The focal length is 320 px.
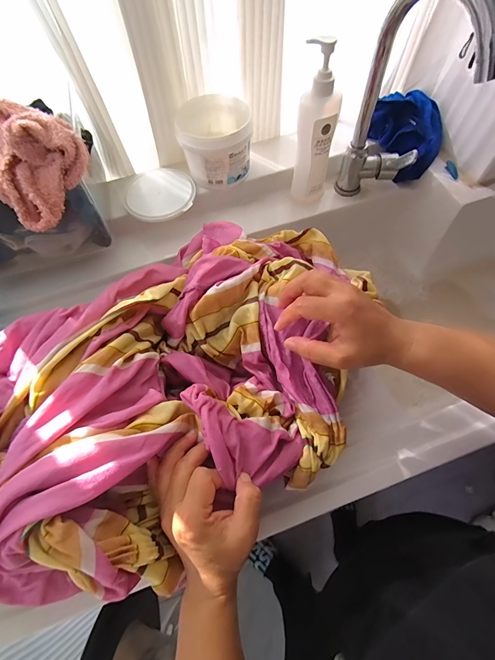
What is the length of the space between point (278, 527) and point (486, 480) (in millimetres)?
1282

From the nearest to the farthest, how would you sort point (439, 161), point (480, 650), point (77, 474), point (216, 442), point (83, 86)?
point (480, 650), point (77, 474), point (216, 442), point (83, 86), point (439, 161)

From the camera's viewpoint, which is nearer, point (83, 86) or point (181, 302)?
point (181, 302)

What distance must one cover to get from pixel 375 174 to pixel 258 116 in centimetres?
24.2

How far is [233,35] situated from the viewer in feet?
1.582

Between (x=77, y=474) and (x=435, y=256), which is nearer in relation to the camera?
(x=77, y=474)

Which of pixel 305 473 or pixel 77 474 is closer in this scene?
pixel 77 474

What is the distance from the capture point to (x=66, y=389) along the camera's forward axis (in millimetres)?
306

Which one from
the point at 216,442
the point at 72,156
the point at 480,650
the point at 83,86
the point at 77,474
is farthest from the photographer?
the point at 83,86

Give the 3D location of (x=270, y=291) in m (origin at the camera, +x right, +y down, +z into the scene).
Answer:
(0.029, -0.047, 0.403)

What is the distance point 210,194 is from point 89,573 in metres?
0.557

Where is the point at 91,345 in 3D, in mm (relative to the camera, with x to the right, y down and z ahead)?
(-168, 16, 348)

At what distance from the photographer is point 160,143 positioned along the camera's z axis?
0.573 metres

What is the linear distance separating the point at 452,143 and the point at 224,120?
1.356ft

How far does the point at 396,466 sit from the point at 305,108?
1.685ft

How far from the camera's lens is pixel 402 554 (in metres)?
0.356

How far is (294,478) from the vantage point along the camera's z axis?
1.116ft

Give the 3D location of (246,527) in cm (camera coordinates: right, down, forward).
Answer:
(-0.1, 16.8, 27.6)

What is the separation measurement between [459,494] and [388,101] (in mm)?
1364

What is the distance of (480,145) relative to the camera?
0.535 meters

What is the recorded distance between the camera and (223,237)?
53.1 centimetres

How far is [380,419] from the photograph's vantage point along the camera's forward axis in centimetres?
42.8

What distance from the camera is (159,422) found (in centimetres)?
31.3
